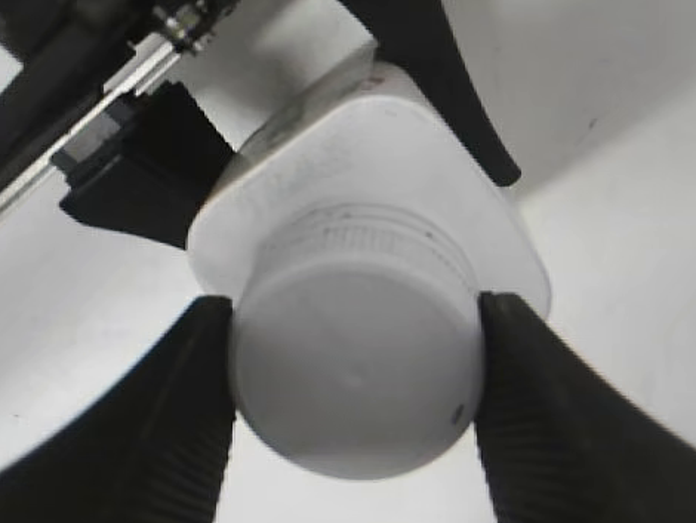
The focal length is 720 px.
From the lens, the point at (8, 98) is about 149 mm away.
Taking depth into account, the point at (333, 372) and the point at (8, 98) are 93 mm apart.
Depth comparison of the point at (83, 350) and the point at (613, 132): the farther is the point at (83, 350).
From where the picture was taken, the point at (33, 513) is about 68 mm away.
